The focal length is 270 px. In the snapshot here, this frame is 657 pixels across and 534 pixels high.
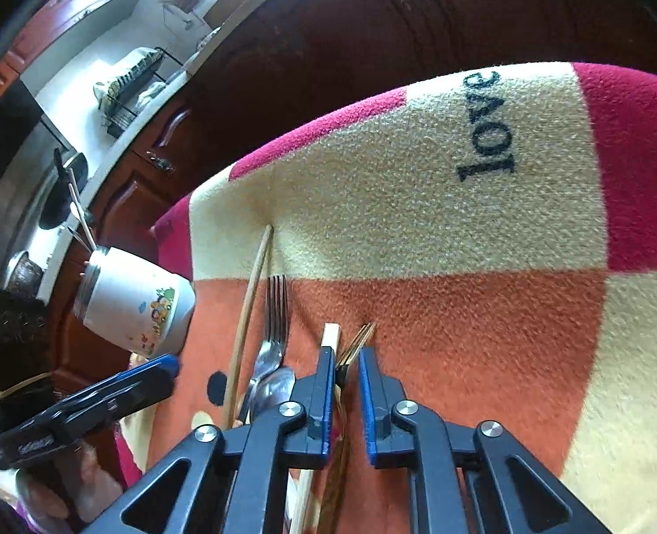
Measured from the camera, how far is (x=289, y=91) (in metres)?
0.811

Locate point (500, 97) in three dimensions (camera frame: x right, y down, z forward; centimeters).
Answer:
(7.1, -7.4, 8.2)

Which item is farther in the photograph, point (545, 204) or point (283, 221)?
point (283, 221)

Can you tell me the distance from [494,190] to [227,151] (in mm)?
1095

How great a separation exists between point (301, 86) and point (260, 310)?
879 mm

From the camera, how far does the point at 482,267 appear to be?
0.097 metres

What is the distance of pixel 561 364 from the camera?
0.068 meters

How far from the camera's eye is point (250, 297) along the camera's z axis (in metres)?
0.178

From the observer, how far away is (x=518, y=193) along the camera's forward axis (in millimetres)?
85

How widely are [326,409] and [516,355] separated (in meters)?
0.073

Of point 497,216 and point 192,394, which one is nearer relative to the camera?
point 497,216

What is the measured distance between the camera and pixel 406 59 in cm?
58.5

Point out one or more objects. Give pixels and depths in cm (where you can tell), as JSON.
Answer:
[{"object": "pale chopstick", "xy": [328, 337], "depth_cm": 13.4}, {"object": "dish rack", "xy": [130, 87]}, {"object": "gold fork", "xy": [354, 348]}]

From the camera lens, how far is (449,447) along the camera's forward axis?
0.056 metres

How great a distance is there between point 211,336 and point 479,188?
225 millimetres

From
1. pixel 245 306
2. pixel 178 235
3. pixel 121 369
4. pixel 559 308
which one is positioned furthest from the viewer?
pixel 121 369

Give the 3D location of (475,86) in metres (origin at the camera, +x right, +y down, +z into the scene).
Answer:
(0.063, -0.082, 0.089)

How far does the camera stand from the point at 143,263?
9.65 inches
